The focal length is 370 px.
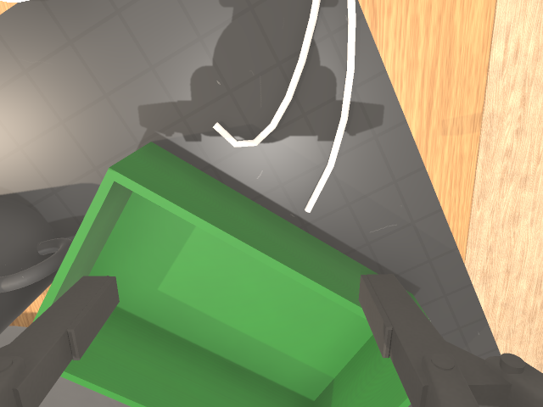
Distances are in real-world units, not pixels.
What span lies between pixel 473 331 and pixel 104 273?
1.089ft

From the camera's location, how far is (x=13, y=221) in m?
0.269

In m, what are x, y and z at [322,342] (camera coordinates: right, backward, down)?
(0.047, -0.335, 0.128)

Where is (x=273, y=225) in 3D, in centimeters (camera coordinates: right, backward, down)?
(0.2, -27.1, 1.6)

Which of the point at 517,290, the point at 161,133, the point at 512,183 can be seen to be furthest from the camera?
the point at 517,290

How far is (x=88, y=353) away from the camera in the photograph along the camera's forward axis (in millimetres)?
271

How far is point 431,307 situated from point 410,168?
132mm

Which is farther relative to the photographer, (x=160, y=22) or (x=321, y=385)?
(x=321, y=385)

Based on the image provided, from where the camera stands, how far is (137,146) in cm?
27.5

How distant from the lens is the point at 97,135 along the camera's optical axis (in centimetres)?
27.2

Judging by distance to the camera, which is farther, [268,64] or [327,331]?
[327,331]

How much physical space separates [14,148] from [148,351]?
189 mm

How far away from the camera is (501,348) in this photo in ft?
4.955

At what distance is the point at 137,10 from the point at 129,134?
0.084 metres

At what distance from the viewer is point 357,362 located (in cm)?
33.1

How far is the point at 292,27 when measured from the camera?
248 mm

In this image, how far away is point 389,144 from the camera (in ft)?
0.906
